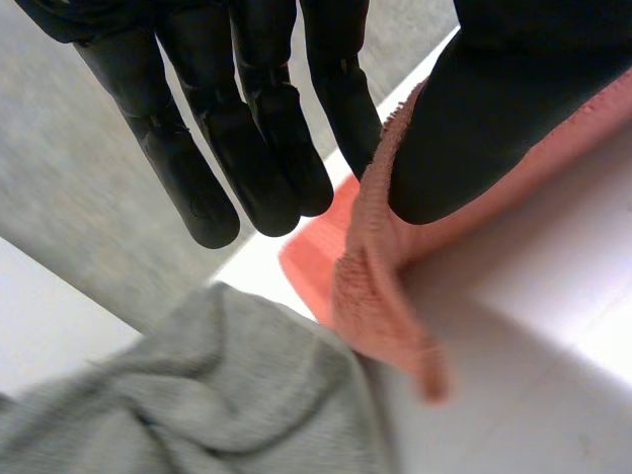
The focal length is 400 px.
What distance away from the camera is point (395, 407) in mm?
198

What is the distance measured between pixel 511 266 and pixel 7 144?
2.120 ft

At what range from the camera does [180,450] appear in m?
0.242

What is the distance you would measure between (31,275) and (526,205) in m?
0.639

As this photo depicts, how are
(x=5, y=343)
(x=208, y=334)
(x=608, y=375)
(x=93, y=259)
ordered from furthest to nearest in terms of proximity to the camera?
1. (x=93, y=259)
2. (x=5, y=343)
3. (x=208, y=334)
4. (x=608, y=375)

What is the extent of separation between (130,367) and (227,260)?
14.74 inches

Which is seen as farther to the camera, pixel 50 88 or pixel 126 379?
pixel 50 88

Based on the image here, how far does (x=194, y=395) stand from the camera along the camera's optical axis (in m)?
0.269

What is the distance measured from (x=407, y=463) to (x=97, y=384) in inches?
8.74

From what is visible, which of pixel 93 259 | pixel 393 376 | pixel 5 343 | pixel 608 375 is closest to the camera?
pixel 608 375

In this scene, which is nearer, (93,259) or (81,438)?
(81,438)

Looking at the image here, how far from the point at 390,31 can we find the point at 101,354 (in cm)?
68.3

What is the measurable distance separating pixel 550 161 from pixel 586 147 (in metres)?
0.022

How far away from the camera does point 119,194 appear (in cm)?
60.3

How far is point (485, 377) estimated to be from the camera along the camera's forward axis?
17.5 centimetres

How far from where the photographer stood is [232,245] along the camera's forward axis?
665mm

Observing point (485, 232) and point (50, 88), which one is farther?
point (50, 88)

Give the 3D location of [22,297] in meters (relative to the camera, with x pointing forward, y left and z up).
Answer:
(0.555, 0.410, -0.085)

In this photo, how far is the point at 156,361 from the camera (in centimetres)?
31.5

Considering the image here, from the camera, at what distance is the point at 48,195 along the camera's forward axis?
578 millimetres

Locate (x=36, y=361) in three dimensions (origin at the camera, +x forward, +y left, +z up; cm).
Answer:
(54.1, 38.1, -17.0)

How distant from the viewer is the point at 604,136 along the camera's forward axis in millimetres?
227

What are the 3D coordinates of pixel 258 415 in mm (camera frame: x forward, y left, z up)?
(237, 34, -108)
